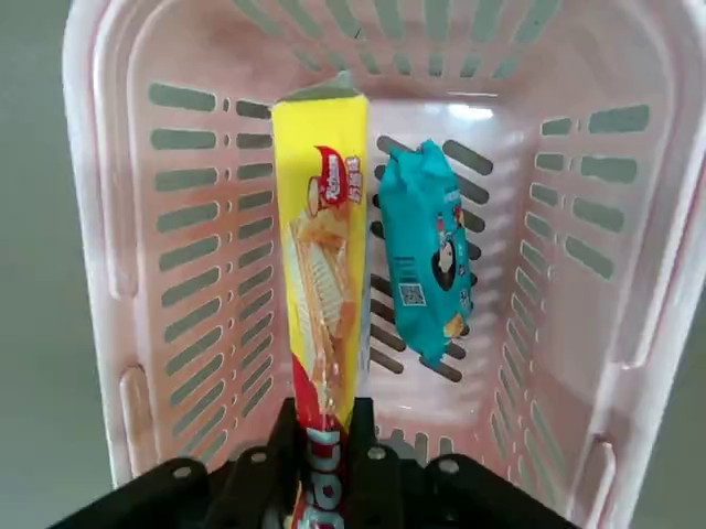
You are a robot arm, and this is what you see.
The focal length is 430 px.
Which one's further back, the yellow packet seen at (322, 276) or the spot at (579, 299)?
(a) the spot at (579, 299)
(b) the yellow packet seen at (322, 276)
a
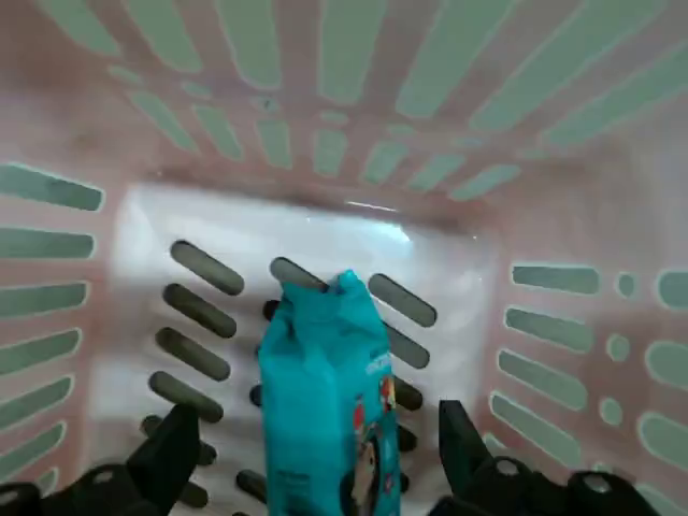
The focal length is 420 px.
Which one's further back, the spot at (420, 333) or the slim teal snack seen at (321, 414)?
(a) the slim teal snack seen at (321, 414)
(b) the spot at (420, 333)
b
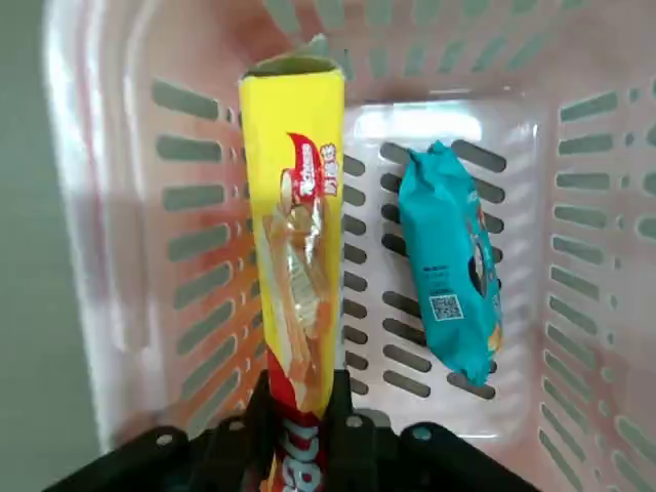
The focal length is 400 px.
Which one's further back, the teal packet seen at (453, 273) or the yellow packet seen at (295, 267)?
(a) the yellow packet
(b) the teal packet
b
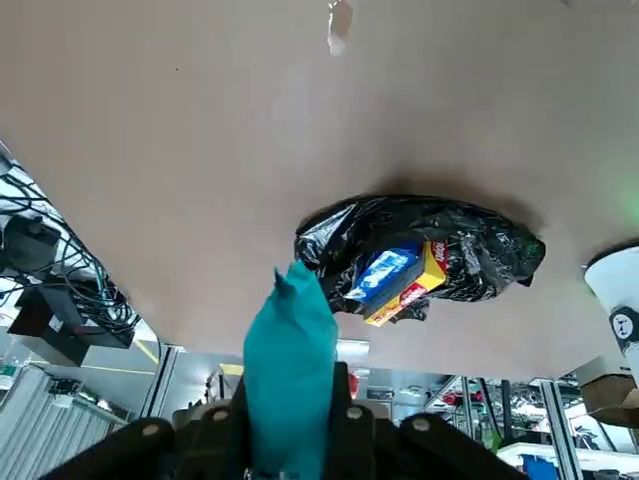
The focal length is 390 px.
Which one's further back, the teal packet seen at (290, 351) or the spot at (175, 277)?
(a) the spot at (175, 277)
(b) the teal packet seen at (290, 351)
a
